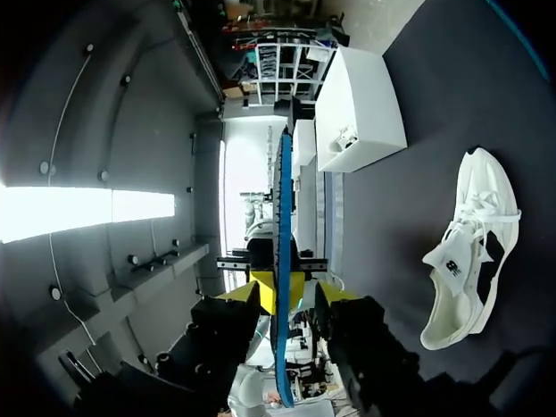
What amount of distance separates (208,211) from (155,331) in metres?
3.27

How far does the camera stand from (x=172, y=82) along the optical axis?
287.8 cm

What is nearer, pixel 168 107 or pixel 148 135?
pixel 148 135

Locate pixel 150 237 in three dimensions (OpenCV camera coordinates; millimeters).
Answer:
(-2392, 510, 2885)

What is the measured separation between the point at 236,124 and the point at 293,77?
6.658 feet

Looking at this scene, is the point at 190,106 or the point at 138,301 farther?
the point at 190,106

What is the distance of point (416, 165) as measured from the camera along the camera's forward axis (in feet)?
1.08

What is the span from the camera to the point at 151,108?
257.0cm

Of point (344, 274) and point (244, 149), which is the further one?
point (244, 149)

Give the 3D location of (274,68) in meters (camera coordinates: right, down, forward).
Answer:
(-0.112, -2.729, 2.908)

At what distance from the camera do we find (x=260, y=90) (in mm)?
3865

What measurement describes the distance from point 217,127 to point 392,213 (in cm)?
518.8

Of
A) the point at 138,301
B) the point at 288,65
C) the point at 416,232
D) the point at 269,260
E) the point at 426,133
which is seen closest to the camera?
the point at 269,260

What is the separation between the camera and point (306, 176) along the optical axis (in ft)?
6.09

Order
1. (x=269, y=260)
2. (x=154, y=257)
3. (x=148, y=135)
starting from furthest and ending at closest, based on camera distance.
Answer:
(x=154, y=257) > (x=148, y=135) > (x=269, y=260)

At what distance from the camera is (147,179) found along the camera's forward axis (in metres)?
2.83

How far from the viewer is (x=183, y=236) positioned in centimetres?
420.9

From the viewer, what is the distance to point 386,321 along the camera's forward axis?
40.6cm

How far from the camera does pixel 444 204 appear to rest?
24.7 cm

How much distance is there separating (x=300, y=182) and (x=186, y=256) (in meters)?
2.87

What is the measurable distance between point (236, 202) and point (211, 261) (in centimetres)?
177.7

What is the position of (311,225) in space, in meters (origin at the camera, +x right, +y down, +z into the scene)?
(0.296, 0.148, 1.618)

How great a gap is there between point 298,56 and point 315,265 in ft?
12.37
